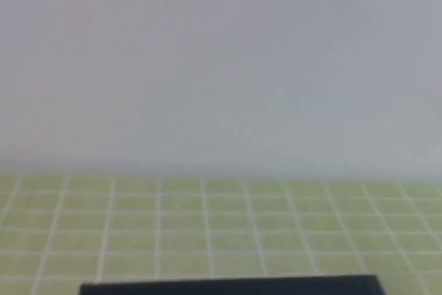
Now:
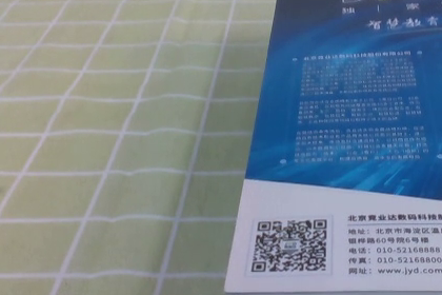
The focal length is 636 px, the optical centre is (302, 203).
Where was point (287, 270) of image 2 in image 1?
out of view
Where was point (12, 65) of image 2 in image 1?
out of view
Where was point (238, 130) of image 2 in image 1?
out of view
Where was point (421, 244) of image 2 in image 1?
out of view
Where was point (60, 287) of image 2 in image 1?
out of view
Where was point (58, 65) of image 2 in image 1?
out of view
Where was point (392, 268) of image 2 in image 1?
out of view
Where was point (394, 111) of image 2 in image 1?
out of view
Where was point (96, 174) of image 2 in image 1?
out of view
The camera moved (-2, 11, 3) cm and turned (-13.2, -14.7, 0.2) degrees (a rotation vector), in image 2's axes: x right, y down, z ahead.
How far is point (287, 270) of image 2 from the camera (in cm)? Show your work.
Match in image 1: out of view, so can't triangulate
Estimated depth ≈ 23.1 cm
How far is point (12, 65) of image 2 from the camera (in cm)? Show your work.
Match in image 1: out of view, so can't triangulate
Estimated depth ≈ 49.1 cm
